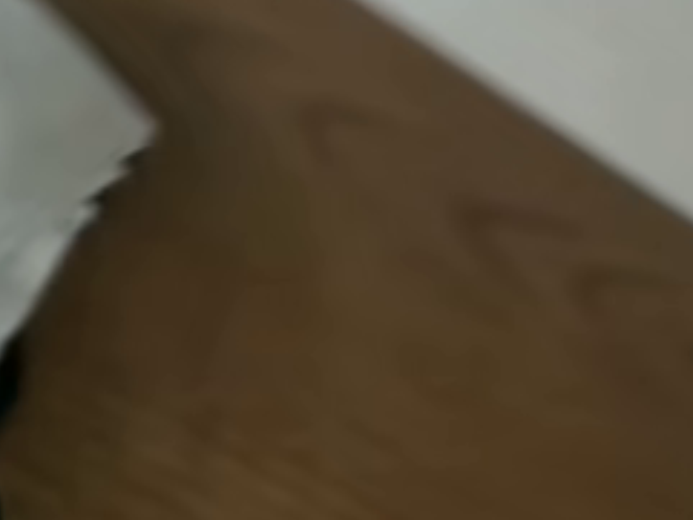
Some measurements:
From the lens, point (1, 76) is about 34.5 cm away.
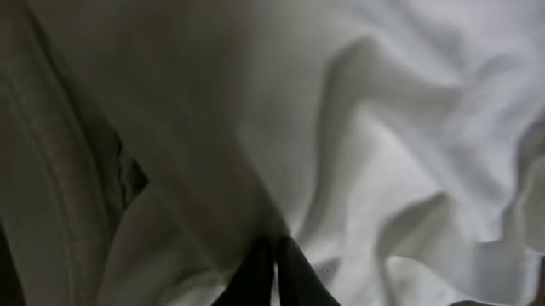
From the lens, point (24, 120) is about 7.3 cm away.
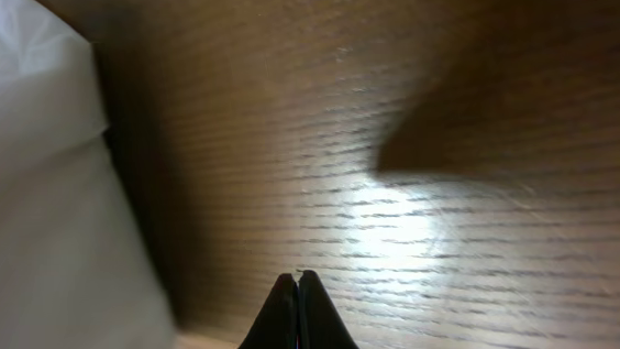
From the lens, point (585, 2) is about 7.9 cm away.
